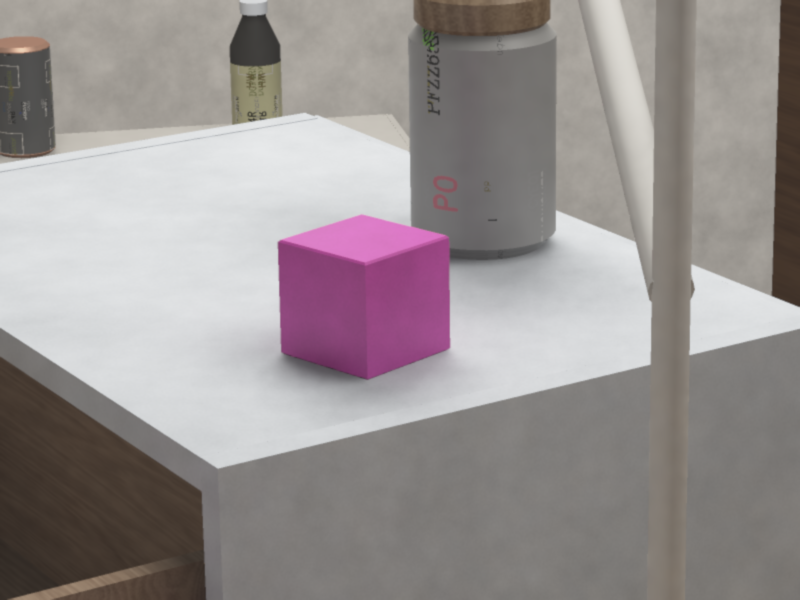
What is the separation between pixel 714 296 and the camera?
1.05 metres

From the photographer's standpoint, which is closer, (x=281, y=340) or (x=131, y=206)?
(x=281, y=340)

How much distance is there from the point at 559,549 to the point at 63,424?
0.846 feet

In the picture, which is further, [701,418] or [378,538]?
[701,418]

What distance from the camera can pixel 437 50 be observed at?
1069mm

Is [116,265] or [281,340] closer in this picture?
[281,340]

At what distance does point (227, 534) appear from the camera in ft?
2.92

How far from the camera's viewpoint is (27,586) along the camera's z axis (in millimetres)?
1164

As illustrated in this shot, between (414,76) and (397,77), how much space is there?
105.33 inches

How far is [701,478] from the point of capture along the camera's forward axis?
999mm

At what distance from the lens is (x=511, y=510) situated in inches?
37.54

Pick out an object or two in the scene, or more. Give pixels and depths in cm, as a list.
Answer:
- block (364, 295): 95.0 cm

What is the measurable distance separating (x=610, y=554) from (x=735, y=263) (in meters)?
2.98

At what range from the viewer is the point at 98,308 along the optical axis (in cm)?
104.4

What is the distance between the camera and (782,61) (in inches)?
59.67

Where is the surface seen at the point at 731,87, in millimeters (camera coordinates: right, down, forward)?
(480, -308, 3847)

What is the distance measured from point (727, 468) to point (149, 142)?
39.6 cm

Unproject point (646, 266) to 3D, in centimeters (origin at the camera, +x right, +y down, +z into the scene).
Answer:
(7.2, -1.0, 77.3)
